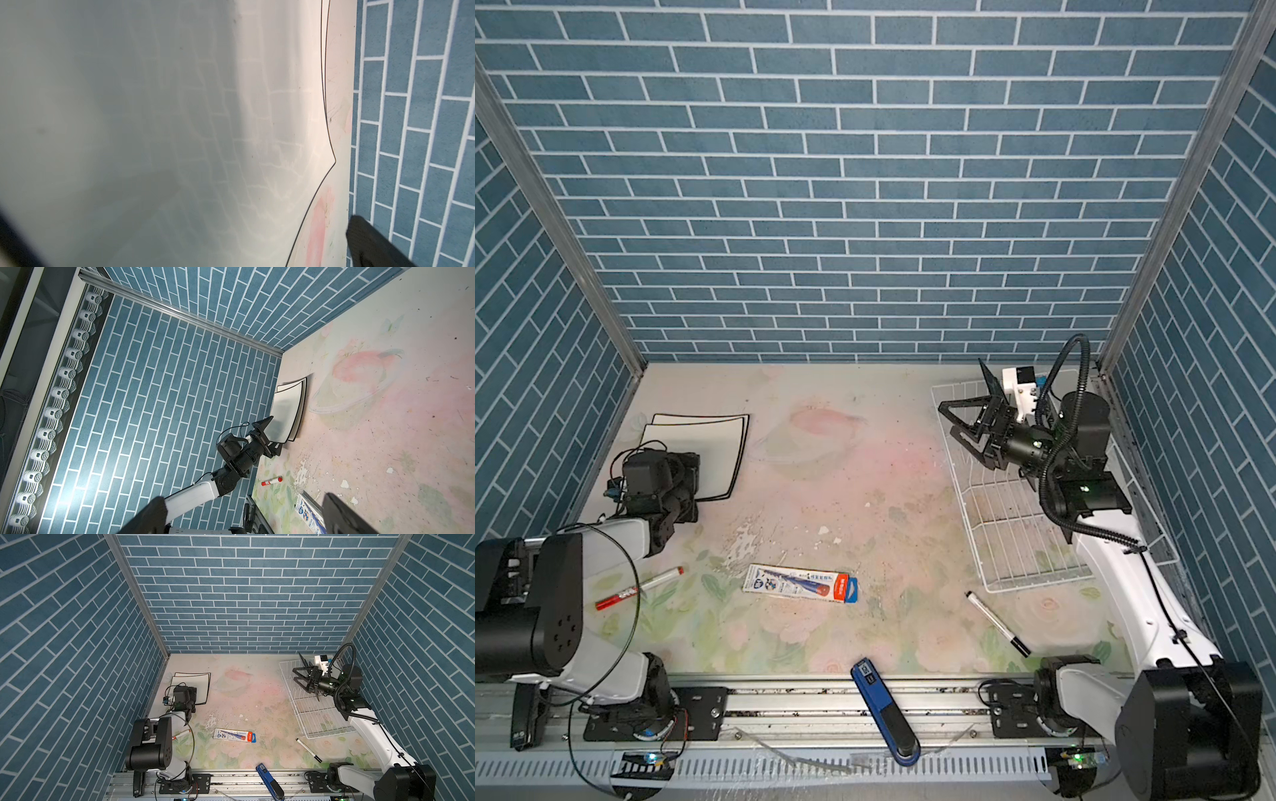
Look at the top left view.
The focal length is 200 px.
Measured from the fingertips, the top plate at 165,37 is 10 cm away.
